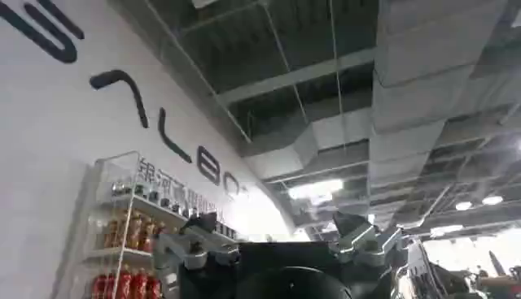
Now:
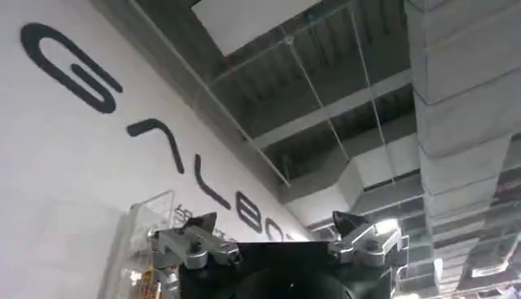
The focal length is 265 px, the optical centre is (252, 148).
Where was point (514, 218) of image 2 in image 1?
[436, 186]
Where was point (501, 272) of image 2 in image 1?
[417, 227]
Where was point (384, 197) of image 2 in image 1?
[334, 161]
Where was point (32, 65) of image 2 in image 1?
out of view
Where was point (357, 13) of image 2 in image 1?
out of view
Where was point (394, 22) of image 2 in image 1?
out of view
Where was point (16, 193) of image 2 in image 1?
out of view
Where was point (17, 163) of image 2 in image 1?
out of view
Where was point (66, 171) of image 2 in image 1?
out of view
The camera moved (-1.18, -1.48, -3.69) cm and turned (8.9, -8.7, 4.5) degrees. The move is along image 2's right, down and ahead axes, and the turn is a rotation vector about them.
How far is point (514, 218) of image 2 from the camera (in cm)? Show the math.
In image 1: (436, 186)
Lens distortion: small
Corrected for the turn = (436, 186) rotated by (-8.9, 8.7, -4.5) degrees = (516, 219)
Parallax in x = 516 - 514 = 2 px, too small to triangulate
Estimated depth ~ 308.7 cm
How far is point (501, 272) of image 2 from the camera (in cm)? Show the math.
In image 1: (417, 227)
Lens distortion: small
Corrected for the turn = (417, 227) rotated by (-8.9, 8.7, -4.5) degrees = (502, 270)
Parallax in y = 270 - 272 = -2 px, too small to triangulate
Estimated depth ~ 331.4 cm
